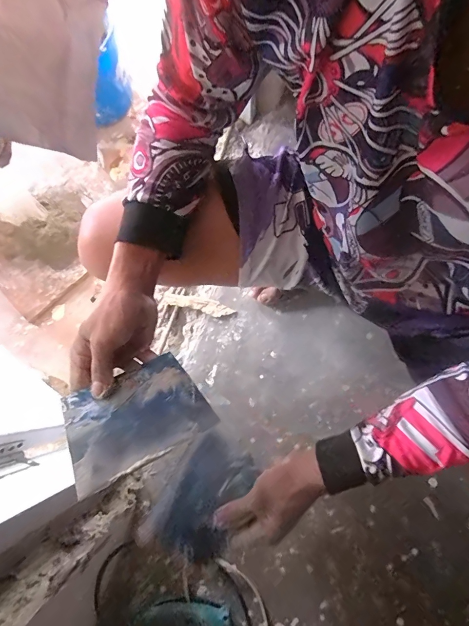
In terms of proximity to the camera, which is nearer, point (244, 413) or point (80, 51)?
point (80, 51)

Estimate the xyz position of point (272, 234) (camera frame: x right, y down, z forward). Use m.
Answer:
(0.050, -0.105, 0.475)

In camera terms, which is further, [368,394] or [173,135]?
[368,394]

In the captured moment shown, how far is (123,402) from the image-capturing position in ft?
1.231

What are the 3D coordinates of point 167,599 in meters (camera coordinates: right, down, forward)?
(-0.119, 0.507, 0.629)

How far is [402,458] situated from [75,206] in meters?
1.065

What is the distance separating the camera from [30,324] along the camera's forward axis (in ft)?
3.427

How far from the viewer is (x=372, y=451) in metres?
0.379

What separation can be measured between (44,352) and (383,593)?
0.959 metres

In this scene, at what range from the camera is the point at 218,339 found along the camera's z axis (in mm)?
735

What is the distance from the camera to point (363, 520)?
2.188ft

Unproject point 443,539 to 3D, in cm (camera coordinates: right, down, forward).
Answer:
(38.1, 41.3, 64.8)

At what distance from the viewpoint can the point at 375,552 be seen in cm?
64.5

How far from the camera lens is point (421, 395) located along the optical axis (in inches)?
15.30

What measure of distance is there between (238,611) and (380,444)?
48.6 centimetres

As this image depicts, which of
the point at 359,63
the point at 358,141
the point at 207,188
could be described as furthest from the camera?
the point at 207,188

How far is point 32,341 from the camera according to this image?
101.8cm

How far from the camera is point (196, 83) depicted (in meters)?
0.346

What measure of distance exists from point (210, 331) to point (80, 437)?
1.350 feet

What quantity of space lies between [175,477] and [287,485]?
13.9cm

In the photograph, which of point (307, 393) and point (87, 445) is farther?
point (307, 393)

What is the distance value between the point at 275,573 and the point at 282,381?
0.348 m

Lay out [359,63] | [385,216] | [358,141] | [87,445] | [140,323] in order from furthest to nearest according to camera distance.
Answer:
[140,323], [87,445], [385,216], [358,141], [359,63]
